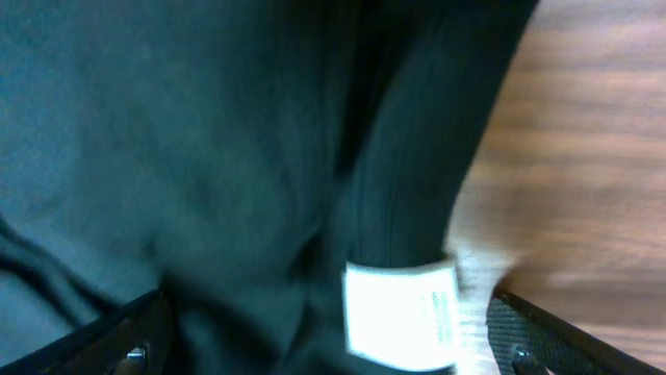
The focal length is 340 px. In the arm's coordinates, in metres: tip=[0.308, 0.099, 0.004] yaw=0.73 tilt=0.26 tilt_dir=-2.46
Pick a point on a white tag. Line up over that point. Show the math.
White tag: pixel (401, 300)
Going straight down, the gripper lands at: (332, 301)
Gap right in the image ≈ 0.020 m
Gap up in the image ≈ 0.005 m
Image right, in the arm's axes = (cos(yaw), sin(yaw)) = (cos(0.73), sin(0.73)) = (0.745, 0.667)
Image up, in the arm's axes = (-sin(yaw), cos(yaw)) = (-0.667, 0.745)
Move = gap right · image right + gap up · image up = 0.020 · (0.745, 0.667) + 0.005 · (-0.667, 0.745) = (0.012, 0.017) m
New position = tip + move = (0.308, 0.099) + (0.012, 0.017) = (0.320, 0.116) m
Distance to move = √(0.012² + 0.017²) = 0.021 m
Already lined up (within 0.02 m)? 0.021 ≥ 0.02, so no
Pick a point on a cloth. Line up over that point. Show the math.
Cloth: pixel (241, 135)
Going straight down, the gripper lands at: (332, 301)
Gap right in the image ≈ -0.022 m
Gap up in the image ≈ 0.048 m
Image right, in the arm's axes = (cos(yaw), sin(yaw)) = (cos(0.73), sin(0.73)) = (0.745, 0.667)
Image up, in the arm's axes = (-sin(yaw), cos(yaw)) = (-0.667, 0.745)
Move = gap right · image right + gap up · image up = -0.022 · (0.745, 0.667) + 0.048 · (-0.667, 0.745) = (-0.048, 0.021) m
New position = tip + move = (0.308, 0.099) + (-0.048, 0.021) = (0.260, 0.120) m
Distance to move = √((-0.048)² + 0.021²) = 0.052 m
Already lined up (within 0.02 m)? 0.052 ≥ 0.02, so no
